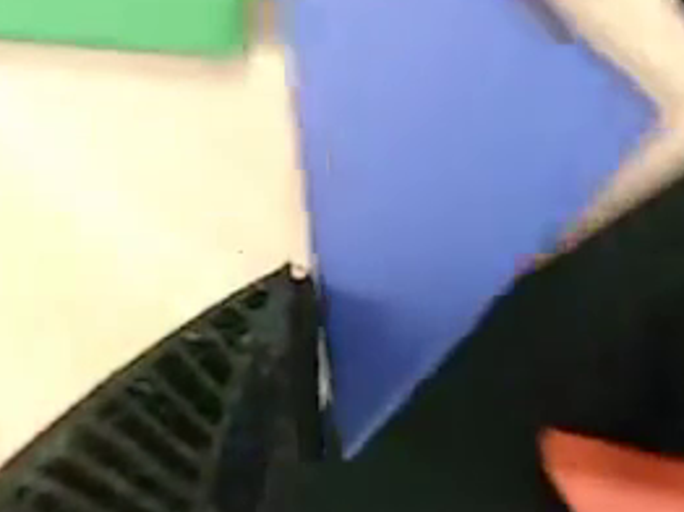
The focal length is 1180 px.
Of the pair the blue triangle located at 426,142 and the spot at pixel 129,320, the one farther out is the spot at pixel 129,320.
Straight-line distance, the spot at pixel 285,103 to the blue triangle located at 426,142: 1.8 cm.
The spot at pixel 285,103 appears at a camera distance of 12.4 cm.
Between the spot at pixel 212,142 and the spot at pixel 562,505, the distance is 6.3 cm.
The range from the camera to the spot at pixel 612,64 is 10.9 cm.
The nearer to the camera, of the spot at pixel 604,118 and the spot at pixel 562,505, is the spot at pixel 604,118.
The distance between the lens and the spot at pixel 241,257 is 13.3 cm.
